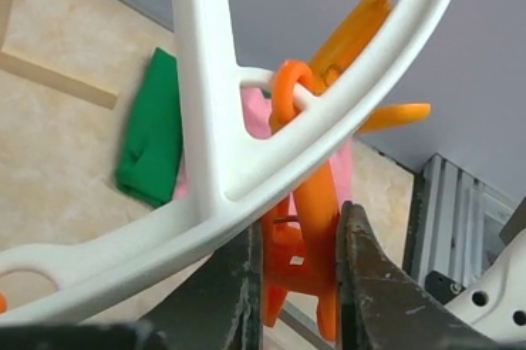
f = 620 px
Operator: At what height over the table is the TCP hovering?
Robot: The tips are 40.7 cm up.
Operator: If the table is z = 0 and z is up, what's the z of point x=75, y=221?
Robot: Its height is 0.0 cm.
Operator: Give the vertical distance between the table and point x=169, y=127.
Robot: Its height is 2.3 cm.
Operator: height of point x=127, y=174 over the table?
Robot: Its height is 1.7 cm.
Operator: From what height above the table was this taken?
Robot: It's 51.4 cm up.
